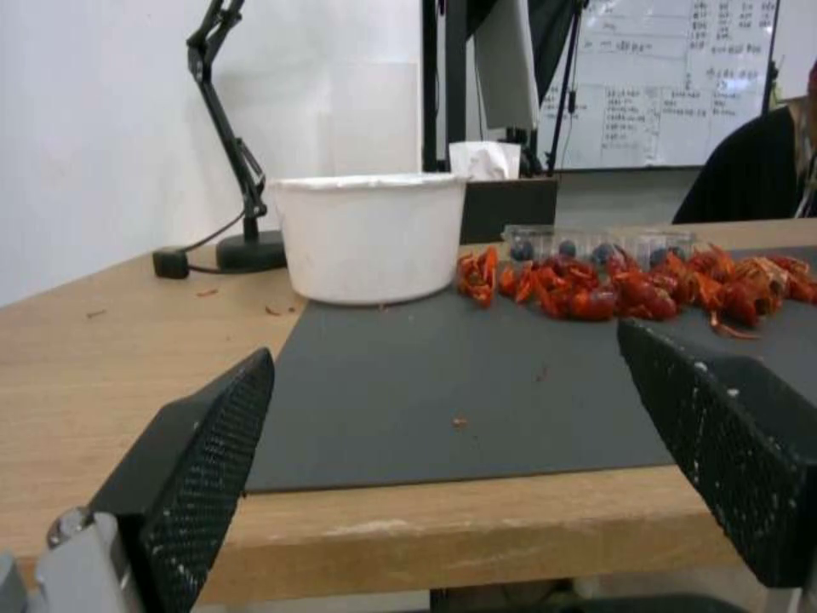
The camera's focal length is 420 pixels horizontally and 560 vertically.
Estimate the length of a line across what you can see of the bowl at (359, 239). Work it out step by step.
Physical span ≈ 18.2 cm
Opposite edges: (283, 243), (460, 236)
Span in pixels = √((460 - 283)² + (243 - 236)²) = 177 px
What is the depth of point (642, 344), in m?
0.108
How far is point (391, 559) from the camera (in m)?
0.164
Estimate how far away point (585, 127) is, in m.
2.497
